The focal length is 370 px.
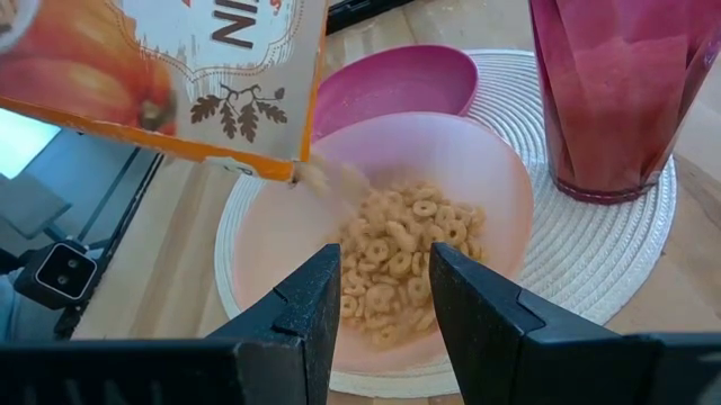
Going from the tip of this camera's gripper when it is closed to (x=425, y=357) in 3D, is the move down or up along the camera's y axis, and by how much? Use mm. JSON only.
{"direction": "down", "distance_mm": 64}

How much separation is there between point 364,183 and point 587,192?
14.9 centimetres

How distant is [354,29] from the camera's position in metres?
0.59

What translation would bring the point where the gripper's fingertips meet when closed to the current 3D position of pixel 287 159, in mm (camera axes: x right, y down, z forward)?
(-47, -42, 85)

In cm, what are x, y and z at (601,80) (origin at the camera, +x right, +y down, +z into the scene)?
(11.7, -5.9, 17.4)

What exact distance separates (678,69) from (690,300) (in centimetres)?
11.3

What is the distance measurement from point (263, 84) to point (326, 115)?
22.9 centimetres

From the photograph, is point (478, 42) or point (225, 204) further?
point (478, 42)

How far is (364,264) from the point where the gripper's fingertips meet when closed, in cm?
12.0

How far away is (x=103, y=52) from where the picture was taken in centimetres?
18.1

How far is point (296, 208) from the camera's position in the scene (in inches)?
10.35

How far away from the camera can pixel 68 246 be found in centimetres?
34.5

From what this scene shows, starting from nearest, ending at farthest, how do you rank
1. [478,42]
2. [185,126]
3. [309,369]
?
[309,369] < [185,126] < [478,42]

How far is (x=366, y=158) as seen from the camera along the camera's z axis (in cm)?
27.0

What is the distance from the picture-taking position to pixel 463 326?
0.271 feet

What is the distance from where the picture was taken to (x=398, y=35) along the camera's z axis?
51.8 cm

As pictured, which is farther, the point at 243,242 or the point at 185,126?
the point at 243,242

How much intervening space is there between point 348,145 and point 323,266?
189mm

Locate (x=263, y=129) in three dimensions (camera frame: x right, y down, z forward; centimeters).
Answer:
(-4.9, -3.8, 19.1)

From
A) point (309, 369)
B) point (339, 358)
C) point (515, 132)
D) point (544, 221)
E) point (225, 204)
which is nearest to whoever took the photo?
point (309, 369)

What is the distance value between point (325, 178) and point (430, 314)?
0.400 ft

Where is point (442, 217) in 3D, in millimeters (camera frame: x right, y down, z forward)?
(54, 9, 237)

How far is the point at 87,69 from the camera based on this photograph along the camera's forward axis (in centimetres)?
18.2

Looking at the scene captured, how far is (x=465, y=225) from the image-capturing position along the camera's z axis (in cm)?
23.3

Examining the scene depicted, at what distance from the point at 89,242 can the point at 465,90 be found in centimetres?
44.0

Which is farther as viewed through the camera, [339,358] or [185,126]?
[339,358]

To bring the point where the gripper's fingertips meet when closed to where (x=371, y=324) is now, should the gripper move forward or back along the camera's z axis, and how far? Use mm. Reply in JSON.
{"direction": "forward", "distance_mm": 105}
